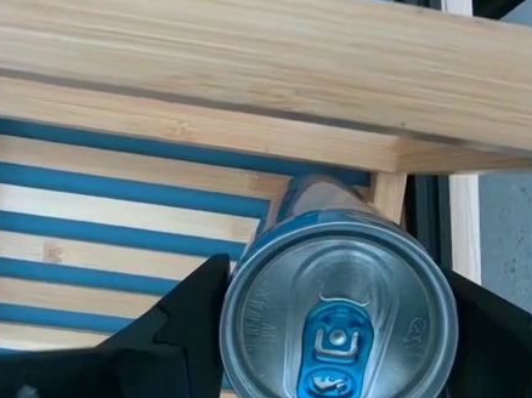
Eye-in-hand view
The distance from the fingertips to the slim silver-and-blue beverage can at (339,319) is 2 centimeters.
